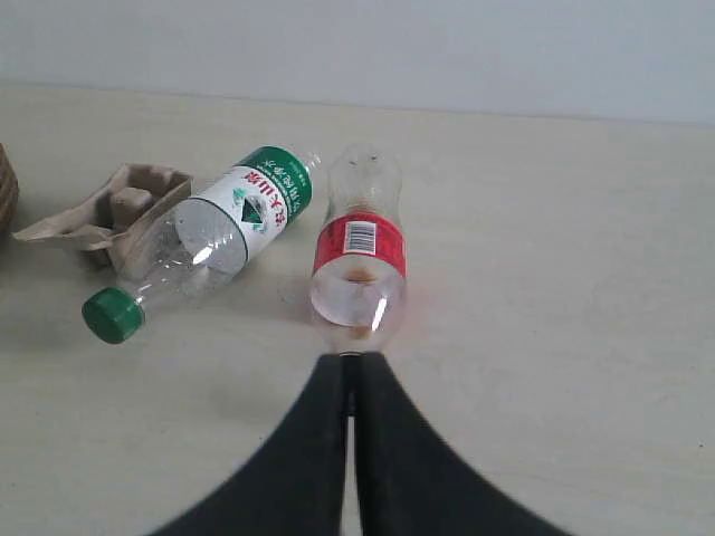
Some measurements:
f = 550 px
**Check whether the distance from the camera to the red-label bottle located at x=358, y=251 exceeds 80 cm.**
no

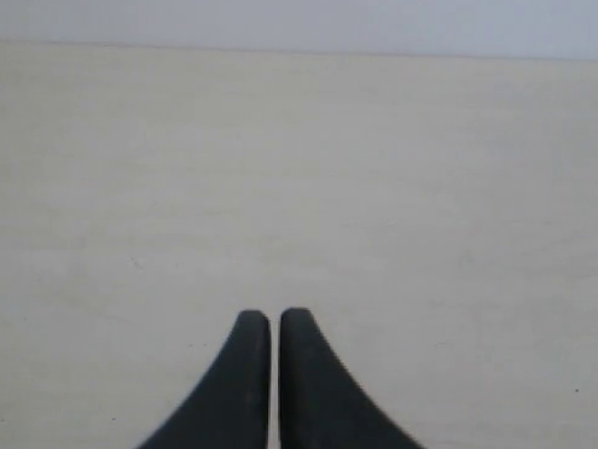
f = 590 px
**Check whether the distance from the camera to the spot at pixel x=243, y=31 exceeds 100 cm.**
no

